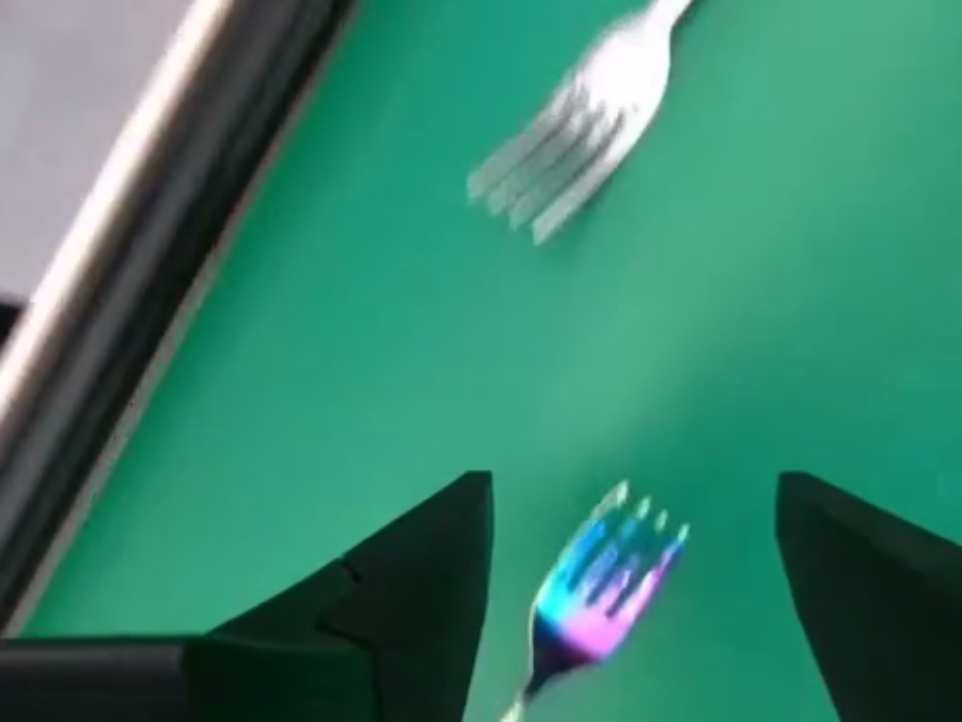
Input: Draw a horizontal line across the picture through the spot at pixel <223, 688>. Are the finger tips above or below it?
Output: above
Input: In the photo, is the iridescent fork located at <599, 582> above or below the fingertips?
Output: below
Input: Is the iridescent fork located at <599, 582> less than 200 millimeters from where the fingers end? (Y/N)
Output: Y
